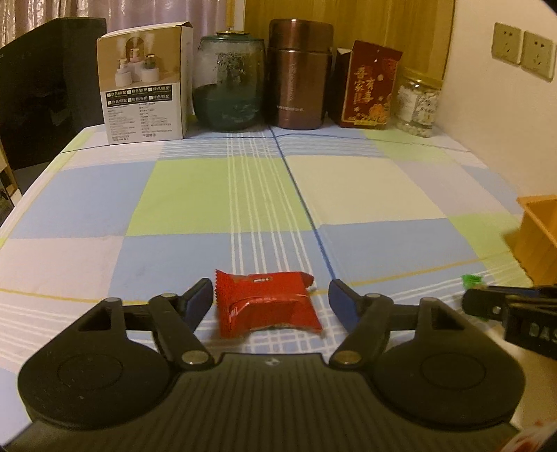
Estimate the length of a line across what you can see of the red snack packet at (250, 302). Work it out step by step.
Actual size ≈ 5.7 cm
Endpoints: (216, 305), (310, 299)
Apparent size = √((310 - 216)² + (305 - 299)²) = 94 px
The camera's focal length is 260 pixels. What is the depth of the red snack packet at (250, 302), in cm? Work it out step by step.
Depth = focal length · actual size / apparent size = 260 · 5.7 / 94 = 15.8 cm
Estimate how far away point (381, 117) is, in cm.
44.7
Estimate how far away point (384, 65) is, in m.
0.376
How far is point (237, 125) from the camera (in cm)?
39.6
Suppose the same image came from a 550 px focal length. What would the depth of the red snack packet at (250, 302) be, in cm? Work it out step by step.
Depth = focal length · actual size / apparent size = 550 · 5.7 / 94 = 33.4 cm
